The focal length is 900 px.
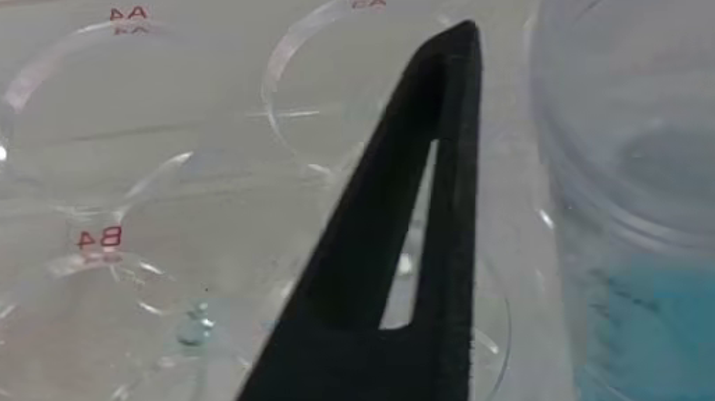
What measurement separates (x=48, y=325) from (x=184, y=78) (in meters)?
0.062

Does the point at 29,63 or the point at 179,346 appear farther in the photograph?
the point at 29,63

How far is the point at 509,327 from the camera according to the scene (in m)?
0.186

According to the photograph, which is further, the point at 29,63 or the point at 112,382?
the point at 29,63

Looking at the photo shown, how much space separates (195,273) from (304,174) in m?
0.030

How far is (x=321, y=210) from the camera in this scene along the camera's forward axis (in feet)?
0.673

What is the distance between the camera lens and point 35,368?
202 mm

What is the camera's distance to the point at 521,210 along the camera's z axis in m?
0.196

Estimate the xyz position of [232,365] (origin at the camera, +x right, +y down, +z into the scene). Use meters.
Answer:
(-0.023, 0.032, 0.194)

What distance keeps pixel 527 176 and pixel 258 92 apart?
68 mm

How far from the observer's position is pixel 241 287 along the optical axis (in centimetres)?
20.1

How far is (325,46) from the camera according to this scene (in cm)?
22.5

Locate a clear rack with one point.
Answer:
(92, 142)

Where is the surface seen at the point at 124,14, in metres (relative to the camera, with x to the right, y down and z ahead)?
(-0.057, -0.048, 0.240)

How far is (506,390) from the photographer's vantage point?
181 millimetres

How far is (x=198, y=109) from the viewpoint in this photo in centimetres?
22.3
